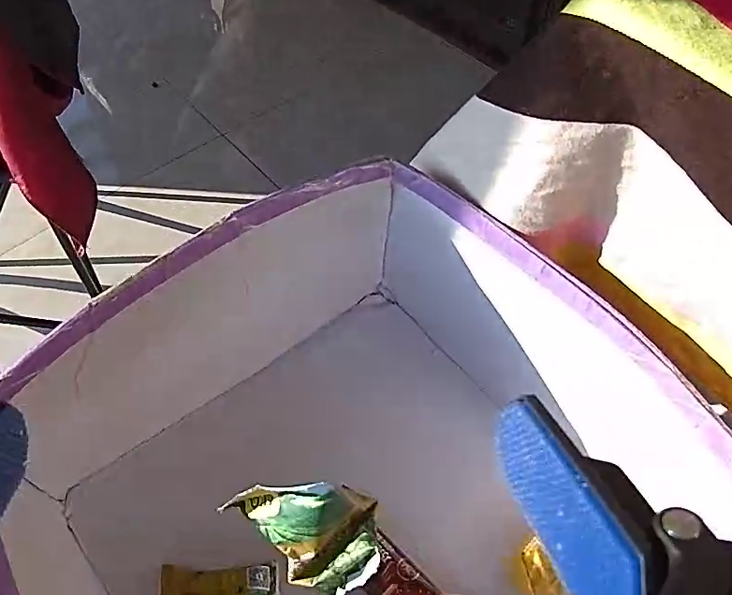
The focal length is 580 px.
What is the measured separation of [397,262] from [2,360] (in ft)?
2.505

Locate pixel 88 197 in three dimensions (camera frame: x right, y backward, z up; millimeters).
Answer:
(-254, -482, 90)

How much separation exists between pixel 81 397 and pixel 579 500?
23.2 centimetres

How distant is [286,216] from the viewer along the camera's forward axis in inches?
10.68

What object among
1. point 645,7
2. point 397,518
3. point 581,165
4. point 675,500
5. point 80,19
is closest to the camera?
point 645,7

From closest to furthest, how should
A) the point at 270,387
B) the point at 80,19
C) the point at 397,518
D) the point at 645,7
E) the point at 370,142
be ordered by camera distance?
the point at 645,7 → the point at 397,518 → the point at 270,387 → the point at 370,142 → the point at 80,19

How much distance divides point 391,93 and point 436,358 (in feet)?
3.230

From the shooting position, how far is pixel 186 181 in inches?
40.53

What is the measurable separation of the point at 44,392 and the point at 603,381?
0.255 m

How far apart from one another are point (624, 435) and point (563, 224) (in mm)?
109

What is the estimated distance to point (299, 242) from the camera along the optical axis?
289 mm

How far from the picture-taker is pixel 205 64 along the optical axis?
48.72 inches

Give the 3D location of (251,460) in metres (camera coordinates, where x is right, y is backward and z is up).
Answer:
(-0.061, -0.308, -0.091)

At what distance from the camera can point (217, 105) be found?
115.7cm

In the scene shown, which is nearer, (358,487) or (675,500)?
(675,500)

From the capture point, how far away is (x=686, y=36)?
0.521 feet

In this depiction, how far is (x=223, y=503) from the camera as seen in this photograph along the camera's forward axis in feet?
0.961

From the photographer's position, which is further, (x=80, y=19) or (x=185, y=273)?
(x=80, y=19)

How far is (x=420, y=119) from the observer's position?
3.835ft

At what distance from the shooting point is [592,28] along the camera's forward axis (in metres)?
0.176

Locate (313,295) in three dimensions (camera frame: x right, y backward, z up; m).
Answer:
(-0.030, -0.326, 0.001)

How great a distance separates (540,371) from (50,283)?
0.865 meters
